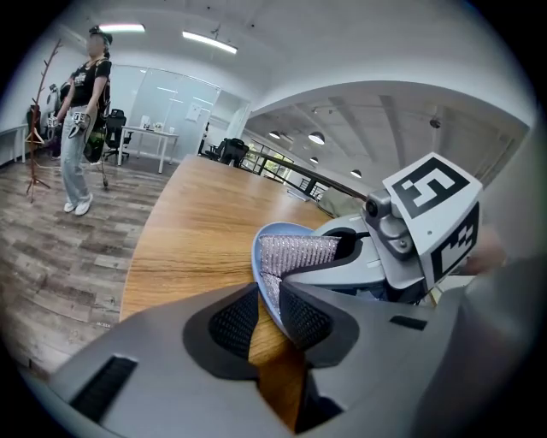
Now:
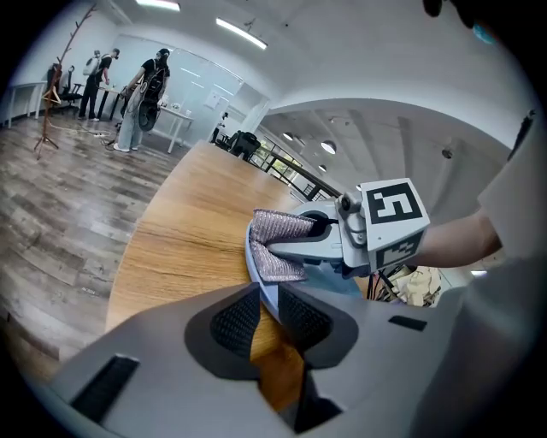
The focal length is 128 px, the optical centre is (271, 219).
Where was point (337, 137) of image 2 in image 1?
[323, 127]
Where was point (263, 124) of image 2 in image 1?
[248, 127]
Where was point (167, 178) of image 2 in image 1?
[157, 202]
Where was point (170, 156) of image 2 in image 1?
[162, 175]
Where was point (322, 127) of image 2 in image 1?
[307, 120]
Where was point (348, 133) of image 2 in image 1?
[333, 121]
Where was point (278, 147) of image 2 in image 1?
[266, 147]
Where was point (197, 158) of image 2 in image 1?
[186, 175]
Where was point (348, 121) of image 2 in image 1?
[331, 109]
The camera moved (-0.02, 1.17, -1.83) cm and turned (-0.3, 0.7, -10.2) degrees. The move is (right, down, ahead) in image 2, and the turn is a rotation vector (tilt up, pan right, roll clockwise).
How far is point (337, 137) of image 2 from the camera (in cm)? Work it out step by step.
Match in image 1: (323, 127)
Lens distortion: too large to triangulate
Depth: about 393.2 cm
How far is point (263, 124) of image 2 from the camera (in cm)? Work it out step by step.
Match in image 1: (248, 127)
Lens distortion: too large to triangulate
Depth: about 456.1 cm
